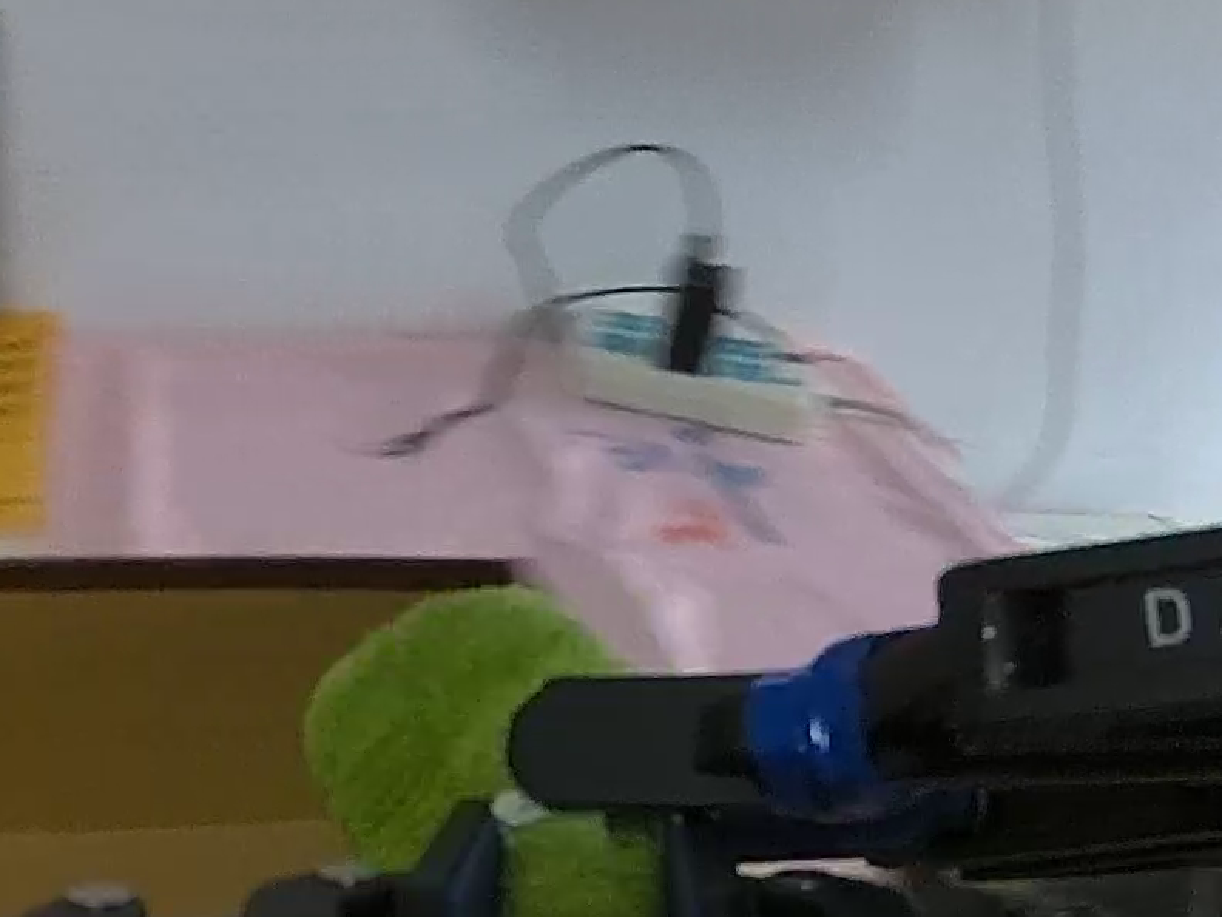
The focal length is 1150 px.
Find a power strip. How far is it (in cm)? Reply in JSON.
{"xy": [750, 385], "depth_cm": 72.8}
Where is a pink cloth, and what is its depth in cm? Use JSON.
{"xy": [699, 545], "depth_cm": 61.1}
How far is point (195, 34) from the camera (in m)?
0.583
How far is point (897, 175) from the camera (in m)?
0.826
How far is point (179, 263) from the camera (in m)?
0.658
